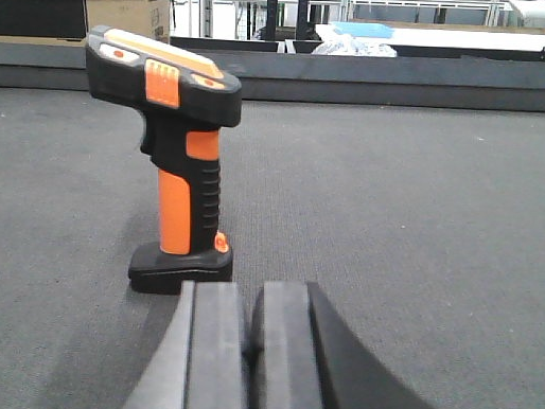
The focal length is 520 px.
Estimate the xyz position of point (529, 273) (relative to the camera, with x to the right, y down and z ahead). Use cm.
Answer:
(21.1, 5.7, 44.8)

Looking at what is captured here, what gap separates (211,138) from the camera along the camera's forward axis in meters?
0.355

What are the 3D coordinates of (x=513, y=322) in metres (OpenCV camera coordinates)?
(0.169, 0.083, 0.385)

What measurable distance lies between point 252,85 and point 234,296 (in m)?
0.853

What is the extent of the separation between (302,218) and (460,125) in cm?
43.6

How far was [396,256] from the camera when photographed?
0.459m

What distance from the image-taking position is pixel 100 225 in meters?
0.480

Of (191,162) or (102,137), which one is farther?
(102,137)

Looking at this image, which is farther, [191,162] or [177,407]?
[191,162]

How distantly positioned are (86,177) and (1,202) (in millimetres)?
95

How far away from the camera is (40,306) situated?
36.8 centimetres

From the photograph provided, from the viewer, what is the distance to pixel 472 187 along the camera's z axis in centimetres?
61.1

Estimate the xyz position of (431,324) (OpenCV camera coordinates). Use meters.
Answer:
(0.110, 0.084, 0.377)

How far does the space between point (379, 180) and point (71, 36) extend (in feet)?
2.091

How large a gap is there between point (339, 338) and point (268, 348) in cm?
1.3

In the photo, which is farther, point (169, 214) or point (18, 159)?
point (18, 159)

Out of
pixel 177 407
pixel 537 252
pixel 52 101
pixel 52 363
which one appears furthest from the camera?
pixel 52 101

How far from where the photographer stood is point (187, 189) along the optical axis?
363mm

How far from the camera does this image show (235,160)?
0.654m

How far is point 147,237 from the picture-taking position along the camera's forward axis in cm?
46.5

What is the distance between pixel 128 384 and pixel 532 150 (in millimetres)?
639

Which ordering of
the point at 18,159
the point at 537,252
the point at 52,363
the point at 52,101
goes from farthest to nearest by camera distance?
1. the point at 52,101
2. the point at 18,159
3. the point at 537,252
4. the point at 52,363

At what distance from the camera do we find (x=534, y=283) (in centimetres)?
43.5
